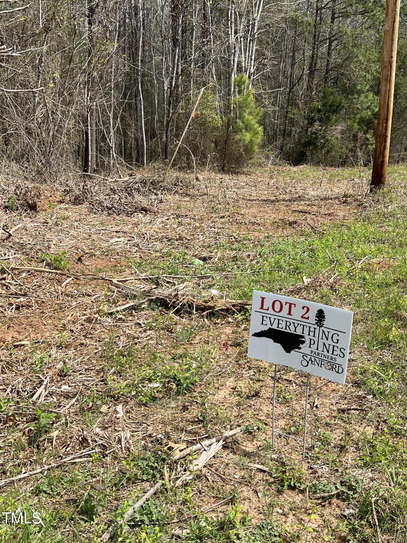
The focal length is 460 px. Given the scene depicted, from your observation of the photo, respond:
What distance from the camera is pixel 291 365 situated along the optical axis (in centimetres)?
261

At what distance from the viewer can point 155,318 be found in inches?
168

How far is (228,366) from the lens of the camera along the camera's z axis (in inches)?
140

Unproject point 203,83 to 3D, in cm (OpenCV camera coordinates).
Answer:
(0, -689, 1666)

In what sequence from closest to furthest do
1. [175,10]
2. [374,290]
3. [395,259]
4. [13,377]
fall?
[13,377] < [374,290] < [395,259] < [175,10]

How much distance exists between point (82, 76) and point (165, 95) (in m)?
10.1

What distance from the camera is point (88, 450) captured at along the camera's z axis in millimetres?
2662

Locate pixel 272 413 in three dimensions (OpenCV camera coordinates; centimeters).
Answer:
(44, 90, 287)

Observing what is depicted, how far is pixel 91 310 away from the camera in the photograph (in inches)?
170

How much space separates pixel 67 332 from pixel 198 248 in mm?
2688

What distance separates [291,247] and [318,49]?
738 inches

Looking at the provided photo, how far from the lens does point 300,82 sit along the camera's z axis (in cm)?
2609

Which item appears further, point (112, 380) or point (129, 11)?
point (129, 11)

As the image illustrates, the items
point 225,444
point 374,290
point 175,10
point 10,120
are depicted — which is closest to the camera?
point 225,444

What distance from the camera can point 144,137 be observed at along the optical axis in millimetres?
18609

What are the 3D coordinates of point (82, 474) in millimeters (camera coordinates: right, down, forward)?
(-657, 1108, 2479)

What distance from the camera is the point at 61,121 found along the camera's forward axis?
9203 millimetres

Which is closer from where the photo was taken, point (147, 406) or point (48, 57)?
point (147, 406)

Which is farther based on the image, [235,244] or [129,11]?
[129,11]

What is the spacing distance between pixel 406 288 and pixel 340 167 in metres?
14.3

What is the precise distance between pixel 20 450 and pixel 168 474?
888 mm

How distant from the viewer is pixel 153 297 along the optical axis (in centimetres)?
450

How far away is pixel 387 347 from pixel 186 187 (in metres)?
7.31
